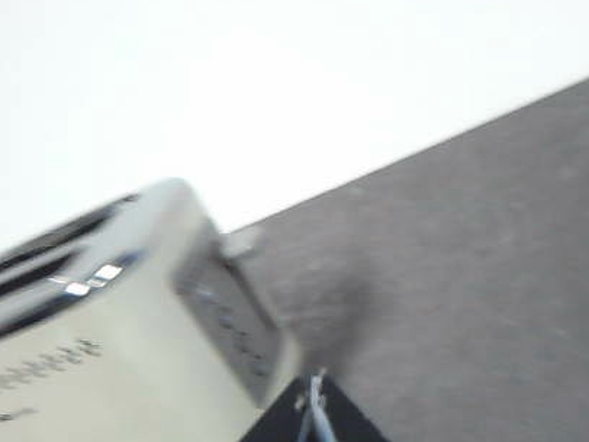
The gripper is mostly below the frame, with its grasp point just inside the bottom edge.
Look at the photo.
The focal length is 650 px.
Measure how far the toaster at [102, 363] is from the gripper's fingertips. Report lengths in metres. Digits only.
0.272
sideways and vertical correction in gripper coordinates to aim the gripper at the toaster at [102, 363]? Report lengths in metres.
0.118 to the left, then 0.111 down
